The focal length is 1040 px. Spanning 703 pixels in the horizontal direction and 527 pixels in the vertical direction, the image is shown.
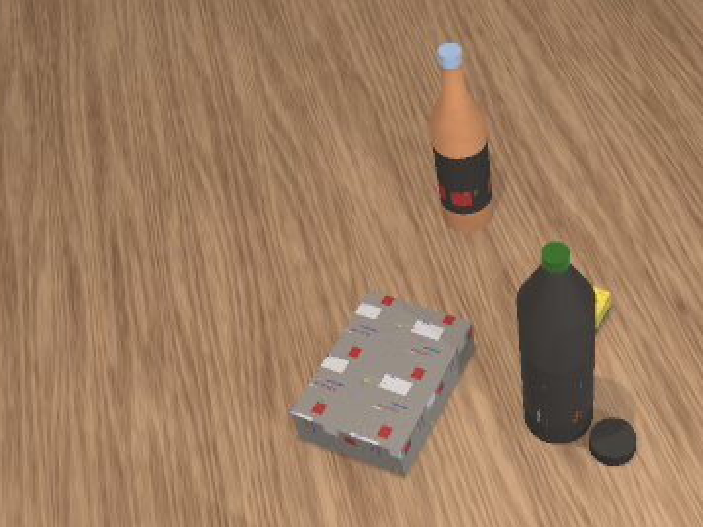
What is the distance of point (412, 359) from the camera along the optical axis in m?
1.308

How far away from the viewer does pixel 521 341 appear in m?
1.149

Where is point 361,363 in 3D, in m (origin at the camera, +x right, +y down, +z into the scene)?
(0.013, 0.125, 1.317)

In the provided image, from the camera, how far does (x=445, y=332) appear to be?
4.353 ft

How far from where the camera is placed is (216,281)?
152.8cm

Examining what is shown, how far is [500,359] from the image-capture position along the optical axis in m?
1.358

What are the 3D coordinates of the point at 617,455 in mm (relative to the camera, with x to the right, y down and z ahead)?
(317, 231, 1214)

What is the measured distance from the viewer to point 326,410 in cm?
128.0

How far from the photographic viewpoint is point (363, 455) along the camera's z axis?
1279mm

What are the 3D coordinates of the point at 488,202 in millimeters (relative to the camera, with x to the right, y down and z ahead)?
(196, -88, 1488)

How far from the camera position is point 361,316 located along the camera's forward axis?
53.78 inches

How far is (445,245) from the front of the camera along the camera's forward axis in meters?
1.502
